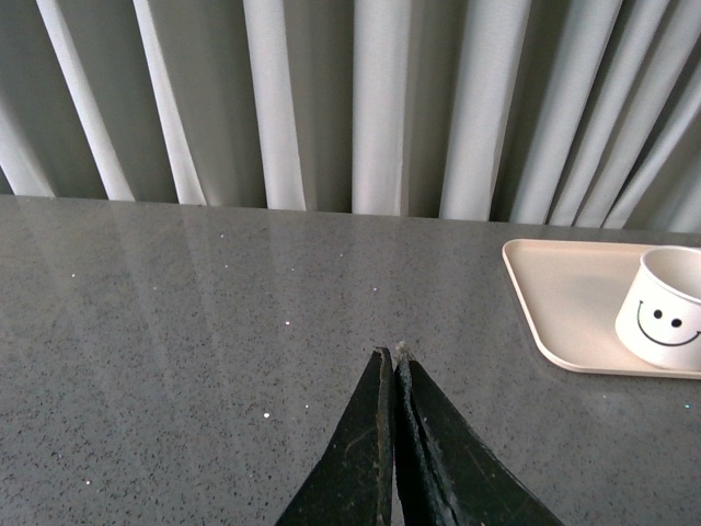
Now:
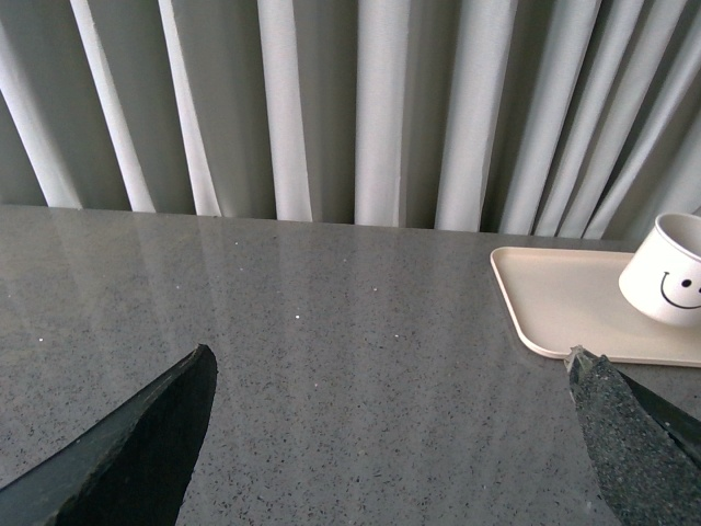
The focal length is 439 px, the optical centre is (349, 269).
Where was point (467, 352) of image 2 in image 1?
[478, 364]
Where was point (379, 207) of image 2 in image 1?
[379, 193]
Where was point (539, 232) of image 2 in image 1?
[555, 221]
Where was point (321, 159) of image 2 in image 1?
[314, 142]
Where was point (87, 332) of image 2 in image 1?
[49, 343]
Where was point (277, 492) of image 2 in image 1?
out of view
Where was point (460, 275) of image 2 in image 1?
[468, 272]
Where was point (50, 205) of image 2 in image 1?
[18, 193]
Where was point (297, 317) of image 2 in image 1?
[287, 323]
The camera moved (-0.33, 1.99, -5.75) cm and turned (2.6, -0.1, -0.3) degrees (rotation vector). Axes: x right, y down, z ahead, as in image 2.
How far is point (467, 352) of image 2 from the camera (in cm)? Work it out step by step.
Match in image 1: (478, 364)
Lens distortion: small
Without the rotation = (478, 364) rotated by (-2.6, 0.1, 0.3) degrees = (480, 386)
Shift in y = 386 - 352 = 34 px
Pixels from centre = 386 - 269 = 117 px
Depth = (focal length · move down - pixels from centre · move ahead) / shift = (439 · 1.99 - 117 · (-5.75)) / 34 = (873.61 - (-672.75)) / 34 = 1546.36 / 34 = 45.5 cm
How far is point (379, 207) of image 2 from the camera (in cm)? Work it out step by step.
Match in image 1: (379, 193)
Lens distortion: small
Without the rotation = (379, 193) rotated by (-2.6, 0.1, 0.3) degrees = (380, 214)
Shift in y = 214 - 207 = 7 px, too small to triangulate
Depth by eye ≈ 69.2 cm
